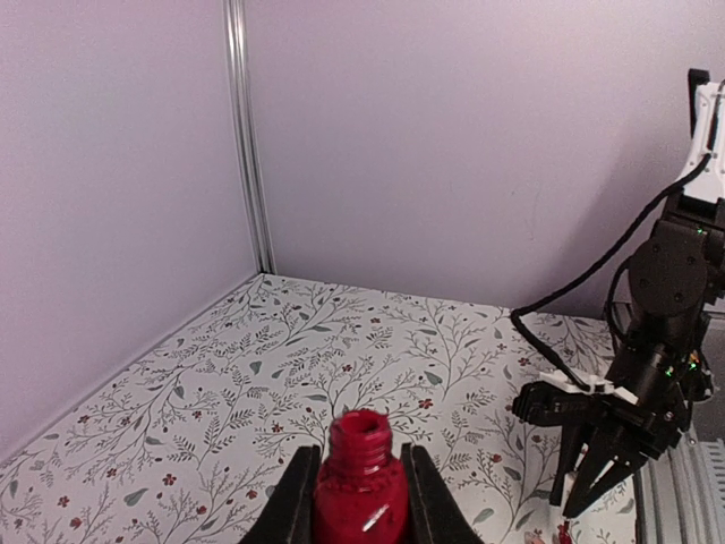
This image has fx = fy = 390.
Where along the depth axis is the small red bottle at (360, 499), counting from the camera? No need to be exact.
roughly 7 centimetres
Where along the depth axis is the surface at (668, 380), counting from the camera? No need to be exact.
roughly 22 centimetres
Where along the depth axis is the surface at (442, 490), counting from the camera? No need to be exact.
roughly 7 centimetres
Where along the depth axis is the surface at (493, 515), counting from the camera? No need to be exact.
roughly 30 centimetres
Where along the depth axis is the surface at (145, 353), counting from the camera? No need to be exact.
roughly 59 centimetres
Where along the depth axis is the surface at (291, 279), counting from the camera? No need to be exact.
roughly 80 centimetres
